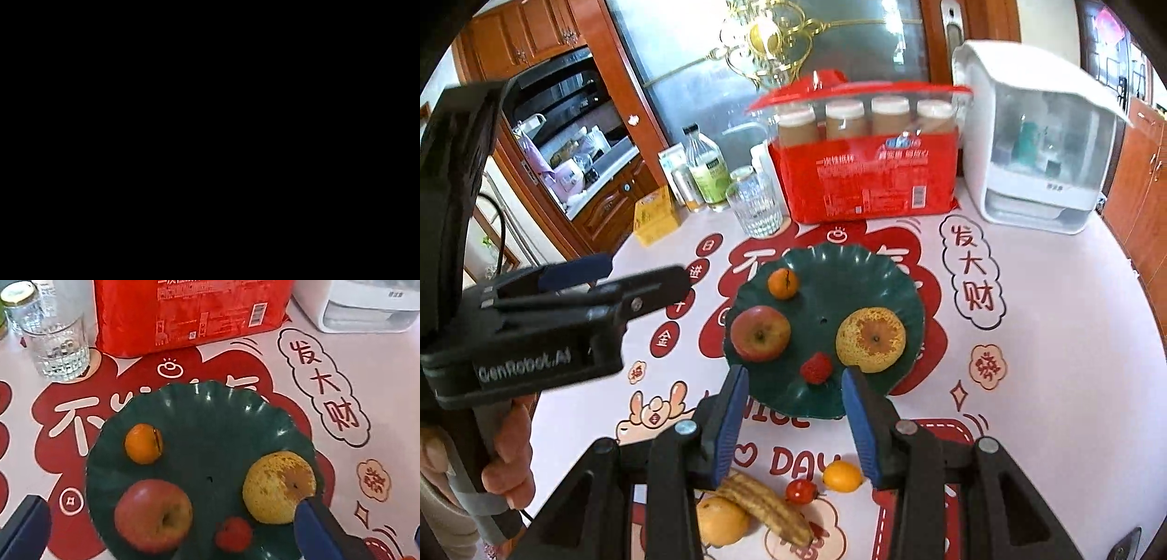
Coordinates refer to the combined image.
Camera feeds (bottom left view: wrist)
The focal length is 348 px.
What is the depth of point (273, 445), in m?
0.37
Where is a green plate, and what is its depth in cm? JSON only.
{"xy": [205, 415], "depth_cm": 39.2}
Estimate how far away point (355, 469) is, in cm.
37.0
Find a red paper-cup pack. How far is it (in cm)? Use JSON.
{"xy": [199, 302], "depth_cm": 41.6}
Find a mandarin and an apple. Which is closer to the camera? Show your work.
Mandarin: at (144, 443), depth ≈ 34.0 cm
Apple: at (152, 515), depth ≈ 27.1 cm
Comparison: 27.1 < 34.0
Answer: apple
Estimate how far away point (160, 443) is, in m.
0.35
